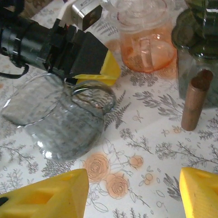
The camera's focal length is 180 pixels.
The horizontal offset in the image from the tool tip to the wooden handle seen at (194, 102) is 2.4 in to the right.
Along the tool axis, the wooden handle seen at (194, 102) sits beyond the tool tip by 3.5 in.
